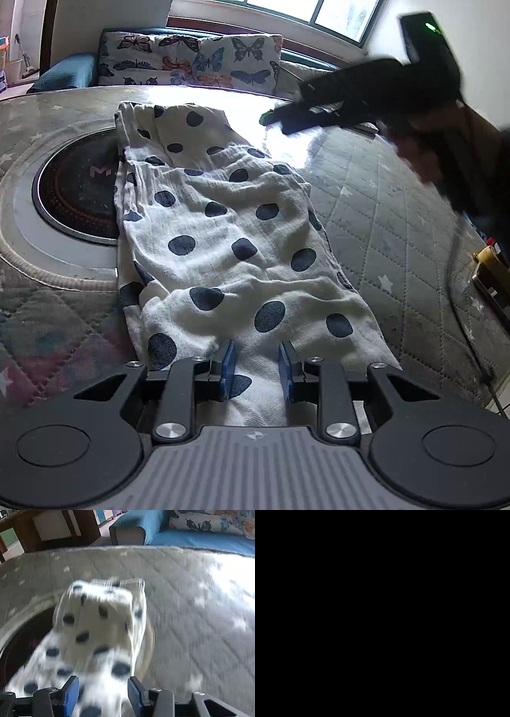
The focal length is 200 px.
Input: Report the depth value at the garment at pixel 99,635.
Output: 27.5 centimetres
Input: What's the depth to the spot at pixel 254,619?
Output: 26.4 centimetres
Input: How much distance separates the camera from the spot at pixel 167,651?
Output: 25.4 centimetres
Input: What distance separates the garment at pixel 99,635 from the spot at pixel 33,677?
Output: 11.5 centimetres
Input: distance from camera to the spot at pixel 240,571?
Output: 36.4 centimetres
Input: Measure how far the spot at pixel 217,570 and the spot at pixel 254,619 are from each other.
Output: 14.8 centimetres
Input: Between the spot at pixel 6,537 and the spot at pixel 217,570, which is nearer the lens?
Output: the spot at pixel 217,570
